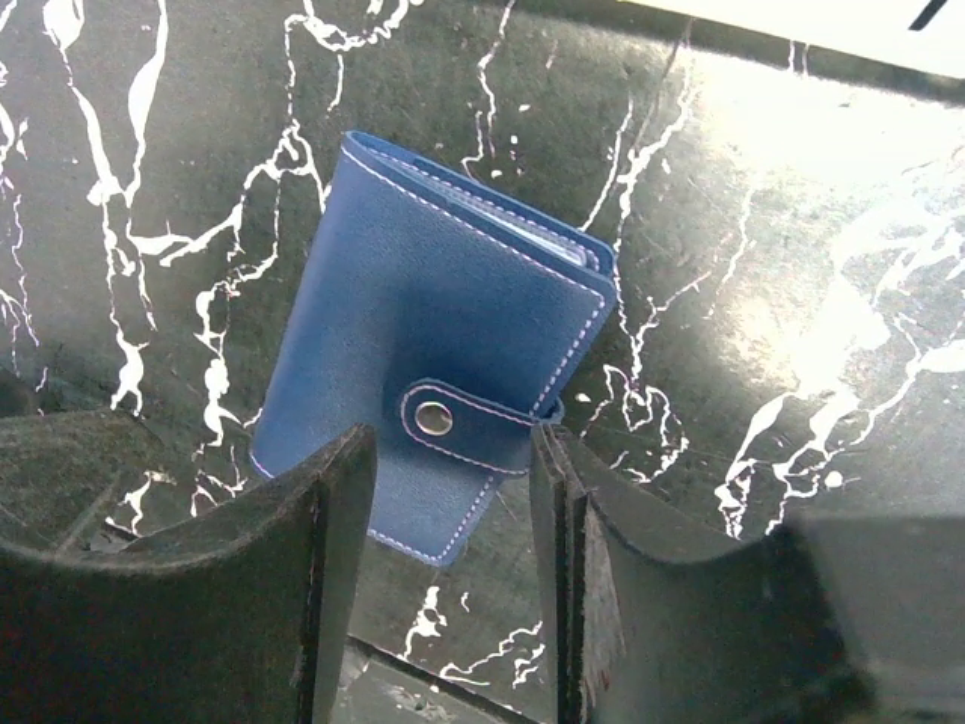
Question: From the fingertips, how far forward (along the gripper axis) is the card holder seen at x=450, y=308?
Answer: 2.1 centimeters

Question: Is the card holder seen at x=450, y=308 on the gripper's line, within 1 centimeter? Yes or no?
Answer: no

